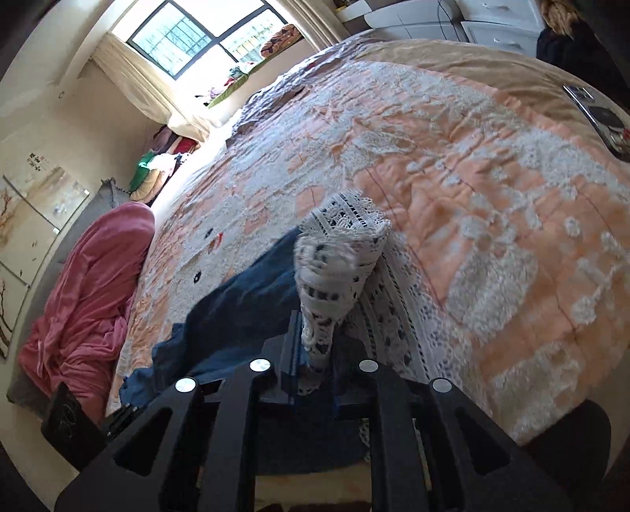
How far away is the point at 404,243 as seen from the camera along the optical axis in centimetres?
18.2

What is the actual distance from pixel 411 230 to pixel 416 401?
0.15 meters

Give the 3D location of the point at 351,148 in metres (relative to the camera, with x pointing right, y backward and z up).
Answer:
(0.051, -0.294, 0.147)

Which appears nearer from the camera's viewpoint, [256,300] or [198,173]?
[256,300]

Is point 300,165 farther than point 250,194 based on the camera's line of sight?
No

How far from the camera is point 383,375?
0.07 meters

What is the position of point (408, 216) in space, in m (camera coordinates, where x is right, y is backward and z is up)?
(0.081, -0.192, 0.036)

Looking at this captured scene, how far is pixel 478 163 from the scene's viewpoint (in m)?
0.17

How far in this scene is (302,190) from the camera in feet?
1.05

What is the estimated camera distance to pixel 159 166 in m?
1.79

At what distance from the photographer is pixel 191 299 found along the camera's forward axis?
14.42 inches

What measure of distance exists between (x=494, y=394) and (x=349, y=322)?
11.2 cm

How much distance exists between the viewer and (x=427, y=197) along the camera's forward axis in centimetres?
18.6

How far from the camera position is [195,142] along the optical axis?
7.064 feet

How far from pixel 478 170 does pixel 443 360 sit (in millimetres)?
160

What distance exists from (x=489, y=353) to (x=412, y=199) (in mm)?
143

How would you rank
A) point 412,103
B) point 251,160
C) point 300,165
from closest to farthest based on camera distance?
point 412,103, point 300,165, point 251,160
